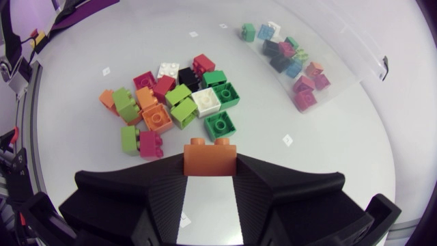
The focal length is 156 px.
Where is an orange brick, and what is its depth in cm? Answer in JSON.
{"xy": [210, 157], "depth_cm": 8.8}
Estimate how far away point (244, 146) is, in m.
0.21
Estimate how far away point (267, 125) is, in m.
0.23
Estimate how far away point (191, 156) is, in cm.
9.0
